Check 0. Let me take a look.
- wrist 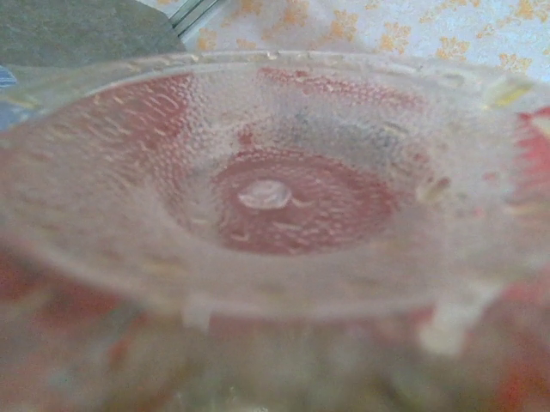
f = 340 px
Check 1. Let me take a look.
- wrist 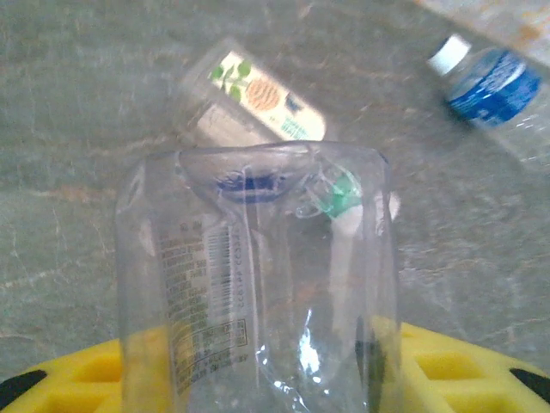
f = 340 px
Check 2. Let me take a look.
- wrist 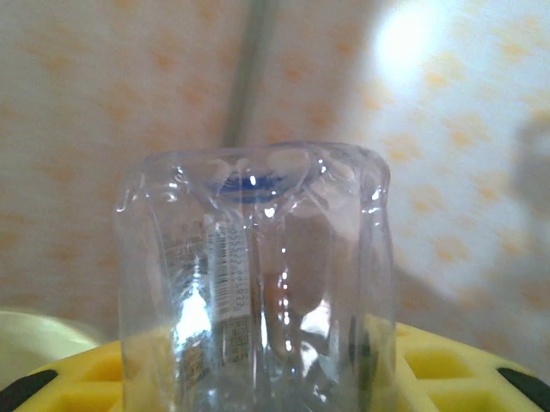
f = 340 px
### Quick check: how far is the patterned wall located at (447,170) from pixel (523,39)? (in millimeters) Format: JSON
{"result_mm": 189}

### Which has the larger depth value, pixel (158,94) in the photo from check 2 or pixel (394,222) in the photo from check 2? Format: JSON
{"result": "pixel (394,222) in the photo from check 2"}

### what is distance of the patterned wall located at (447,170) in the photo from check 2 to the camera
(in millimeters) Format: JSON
{"result_mm": 516}

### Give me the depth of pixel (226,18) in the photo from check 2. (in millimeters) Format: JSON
{"result_mm": 498}

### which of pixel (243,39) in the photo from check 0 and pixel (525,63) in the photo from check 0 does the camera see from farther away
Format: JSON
{"result": "pixel (243,39) in the photo from check 0"}

